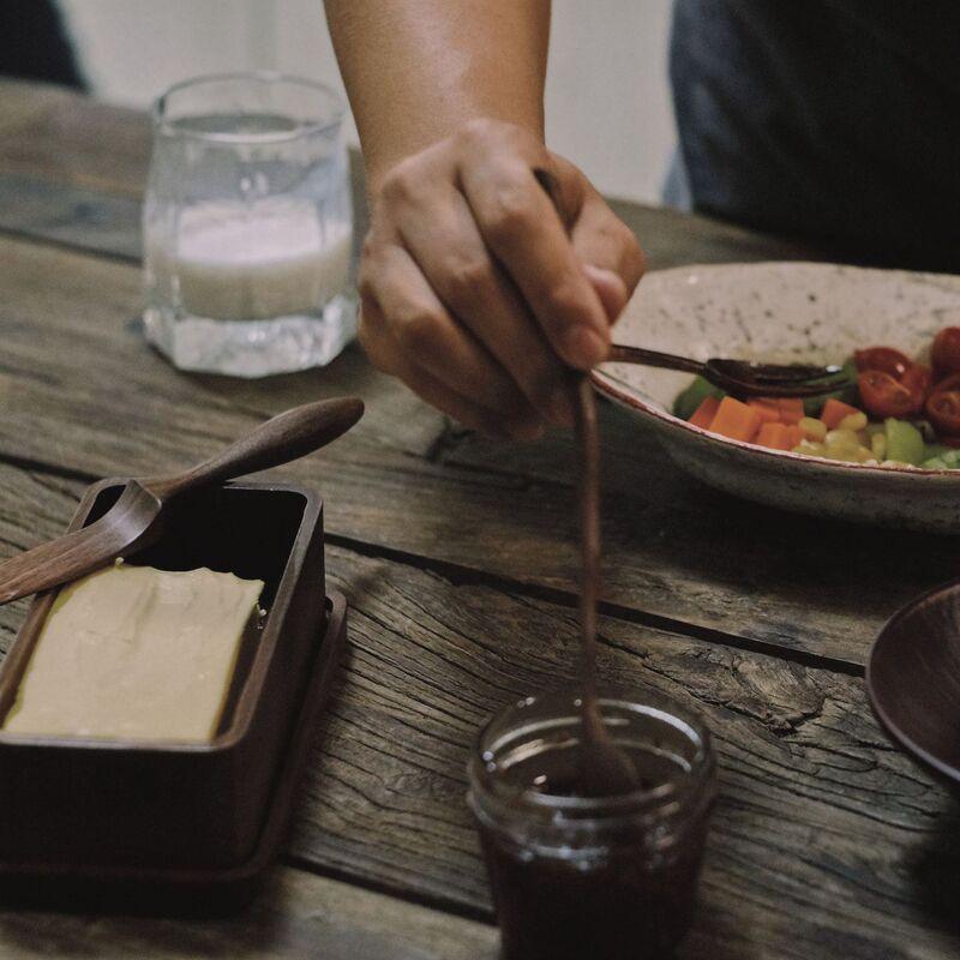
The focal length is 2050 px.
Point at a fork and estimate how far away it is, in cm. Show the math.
Pixel: (742, 372)
Endpoints: (607, 355), (847, 384)
Size in pixels = √((847 − 607)² + (384 − 355)²) = 242 px
True size ≈ 8.2 cm
Depth = focal length × true size ÷ size in pixels = 2050 × 8.2 ÷ 242 = 69.5 cm
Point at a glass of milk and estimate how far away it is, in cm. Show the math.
Pixel: (249, 227)
Endpoints: (249, 73), (249, 376)
Size in pixels = 376 − 73 = 303 px
True size ≈ 11.4 cm
Depth = focal length × true size ÷ size in pixels = 2050 × 11.4 ÷ 303 = 77.1 cm
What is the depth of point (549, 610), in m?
0.621
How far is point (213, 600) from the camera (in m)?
0.547
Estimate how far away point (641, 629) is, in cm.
61.4
